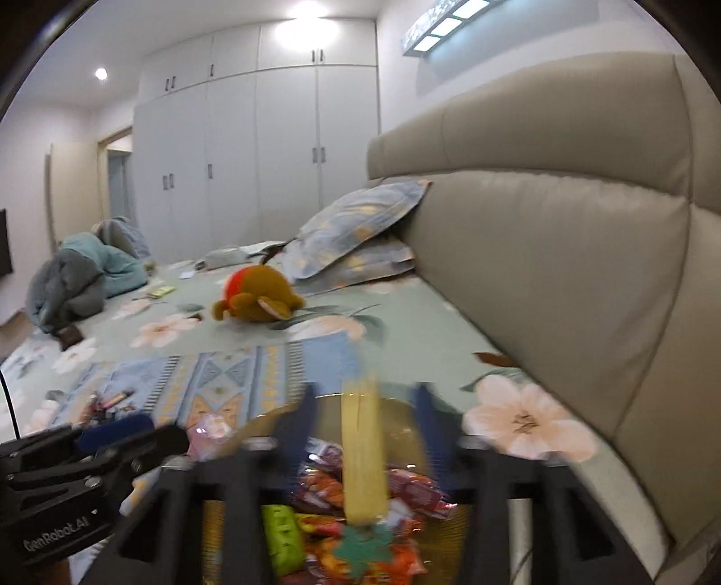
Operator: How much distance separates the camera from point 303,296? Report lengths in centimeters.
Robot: 77.7 centimeters.
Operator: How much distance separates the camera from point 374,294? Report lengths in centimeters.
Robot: 76.4 centimeters.
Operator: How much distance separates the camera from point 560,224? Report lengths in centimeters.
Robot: 34.1 centimeters.
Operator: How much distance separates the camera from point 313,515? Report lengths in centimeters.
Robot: 20.5 centimeters.
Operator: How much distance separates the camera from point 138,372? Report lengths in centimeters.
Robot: 44.8 centimeters.
